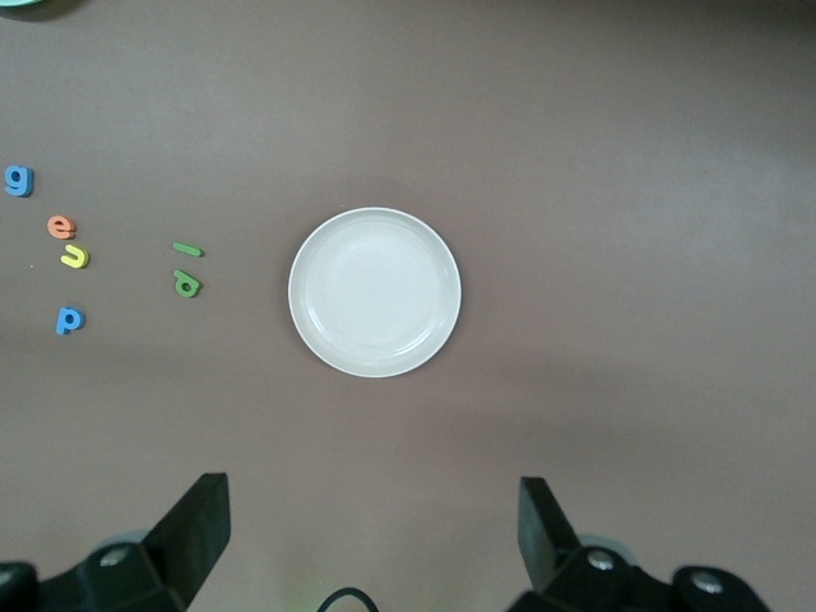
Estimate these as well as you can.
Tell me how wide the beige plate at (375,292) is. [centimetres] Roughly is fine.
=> I'd put it at 20 cm.
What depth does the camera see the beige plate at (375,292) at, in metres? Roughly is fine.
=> Somewhere near 0.59 m.
